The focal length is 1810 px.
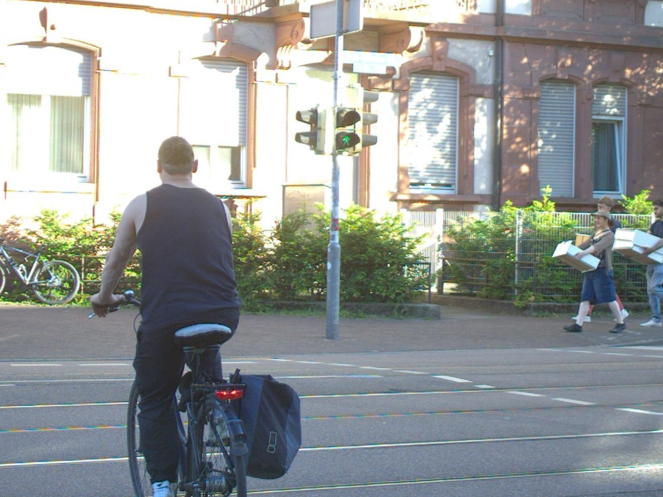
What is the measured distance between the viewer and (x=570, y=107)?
104 ft

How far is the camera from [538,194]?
102 ft

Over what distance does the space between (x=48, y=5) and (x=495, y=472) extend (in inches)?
691

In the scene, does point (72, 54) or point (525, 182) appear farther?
point (525, 182)

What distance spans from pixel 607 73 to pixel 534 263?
6501 mm

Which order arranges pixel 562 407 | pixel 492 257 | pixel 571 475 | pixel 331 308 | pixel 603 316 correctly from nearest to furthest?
pixel 571 475, pixel 562 407, pixel 603 316, pixel 331 308, pixel 492 257

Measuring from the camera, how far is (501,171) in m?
31.0

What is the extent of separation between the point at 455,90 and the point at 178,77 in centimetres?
526

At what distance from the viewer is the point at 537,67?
31136 mm

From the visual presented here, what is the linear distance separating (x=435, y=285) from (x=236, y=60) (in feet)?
17.8

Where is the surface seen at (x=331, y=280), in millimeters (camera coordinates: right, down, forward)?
(6, 445, 25505)

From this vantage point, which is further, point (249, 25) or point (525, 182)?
point (525, 182)

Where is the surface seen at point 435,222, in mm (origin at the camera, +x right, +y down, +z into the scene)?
(1494, -375, 26072)

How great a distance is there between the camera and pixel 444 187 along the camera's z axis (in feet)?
101

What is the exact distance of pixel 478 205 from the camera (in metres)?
30.9

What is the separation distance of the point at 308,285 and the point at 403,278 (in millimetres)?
1365

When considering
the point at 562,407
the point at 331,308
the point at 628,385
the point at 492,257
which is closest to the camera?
the point at 562,407

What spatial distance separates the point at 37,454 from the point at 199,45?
17813 mm

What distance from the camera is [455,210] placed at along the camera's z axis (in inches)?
1204

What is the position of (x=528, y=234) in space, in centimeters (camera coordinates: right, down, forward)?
(293, -20, 2697)

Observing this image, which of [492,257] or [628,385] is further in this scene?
[492,257]

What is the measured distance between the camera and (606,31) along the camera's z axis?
1251 inches

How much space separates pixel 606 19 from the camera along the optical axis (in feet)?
104
